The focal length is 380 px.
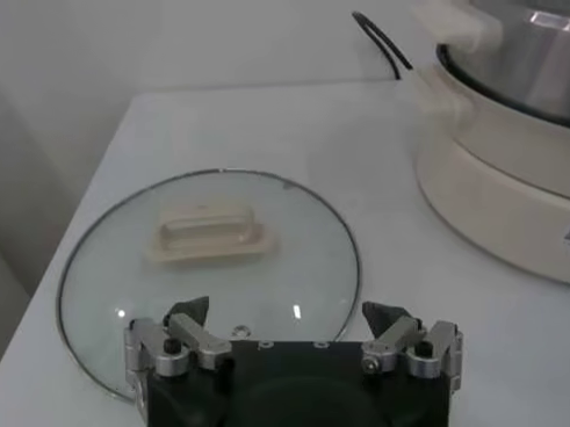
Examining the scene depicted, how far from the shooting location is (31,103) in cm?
62.4

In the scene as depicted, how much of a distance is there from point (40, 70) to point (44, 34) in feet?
0.197

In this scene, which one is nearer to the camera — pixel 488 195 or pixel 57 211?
pixel 488 195

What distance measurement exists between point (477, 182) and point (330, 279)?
161 mm

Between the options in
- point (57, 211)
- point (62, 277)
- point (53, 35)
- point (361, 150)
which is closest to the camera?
point (62, 277)

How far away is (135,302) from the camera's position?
330 millimetres

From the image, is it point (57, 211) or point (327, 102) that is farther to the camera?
point (57, 211)

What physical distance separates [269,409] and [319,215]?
0.298 metres

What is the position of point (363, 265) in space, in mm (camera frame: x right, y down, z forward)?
(76, 50, 376)

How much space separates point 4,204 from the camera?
752mm

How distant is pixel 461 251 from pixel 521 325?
8.6 cm

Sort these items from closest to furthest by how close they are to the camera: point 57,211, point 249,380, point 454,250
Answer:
point 249,380 < point 454,250 < point 57,211

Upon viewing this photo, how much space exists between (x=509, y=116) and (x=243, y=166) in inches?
11.55

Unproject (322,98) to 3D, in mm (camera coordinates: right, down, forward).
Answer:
(59, -186, 619)

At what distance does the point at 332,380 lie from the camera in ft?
0.467

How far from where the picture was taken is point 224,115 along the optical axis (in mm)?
580

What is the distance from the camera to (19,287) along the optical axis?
2.341 ft

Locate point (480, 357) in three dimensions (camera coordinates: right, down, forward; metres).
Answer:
(0.154, 0.114, 0.308)

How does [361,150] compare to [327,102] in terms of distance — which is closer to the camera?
[361,150]

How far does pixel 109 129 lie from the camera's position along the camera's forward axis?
0.667 metres

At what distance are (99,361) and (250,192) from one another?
0.230 meters

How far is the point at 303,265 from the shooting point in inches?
14.41

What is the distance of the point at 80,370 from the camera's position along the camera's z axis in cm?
28.1
